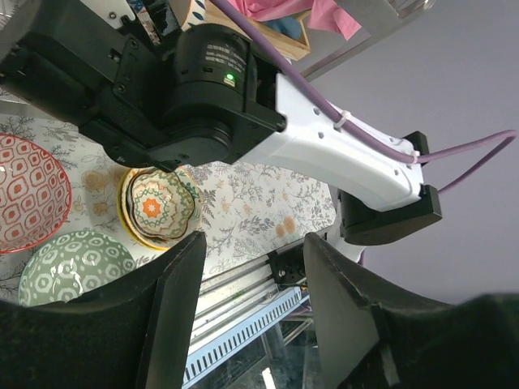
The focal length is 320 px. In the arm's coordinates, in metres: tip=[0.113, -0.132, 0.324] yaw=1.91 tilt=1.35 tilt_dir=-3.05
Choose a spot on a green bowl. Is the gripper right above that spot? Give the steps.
Green bowl: at (76, 262)
Where the gripper would land: (53, 284)
Gap right in the image ≈ 0.017 m
Gap up in the image ≈ 0.025 m
Image right, in the arm's axes = (cos(yaw), sin(yaw)) = (cos(1.91), sin(1.91)) = (-0.333, 0.943)
Image up, in the arm's axes = (-sin(yaw), cos(yaw)) = (-0.943, -0.333)
Move = gap right × image right + gap up × image up = 0.017 × (-0.333, 0.943) + 0.025 × (-0.943, -0.333) = (-0.029, 0.008) m
Target = tip + move = (0.113, -0.132) + (-0.029, 0.008) = (0.084, -0.124) m
Length of the move = √((-0.029)² + 0.008²) = 0.030 m
Lined up (within 0.02 m)? 0.030 ≥ 0.02, so no
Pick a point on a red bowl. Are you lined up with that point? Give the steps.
Red bowl: at (35, 184)
Where the gripper would land: (53, 284)
Gap right in the image ≈ -0.042 m
Gap up in the image ≈ 0.104 m
Image right, in the arm's axes = (cos(yaw), sin(yaw)) = (cos(1.91), sin(1.91)) = (-0.333, 0.943)
Image up, in the arm's axes = (-sin(yaw), cos(yaw)) = (-0.943, -0.333)
Move = gap right × image right + gap up × image up = -0.042 × (-0.333, 0.943) + 0.104 × (-0.943, -0.333) = (-0.084, -0.074) m
Target = tip + move = (0.113, -0.132) + (-0.084, -0.074) = (0.029, -0.206) m
Length of the move = √((-0.084)² + (-0.074)²) = 0.112 m
Lined up (within 0.02 m)? 0.112 ≥ 0.02, so no
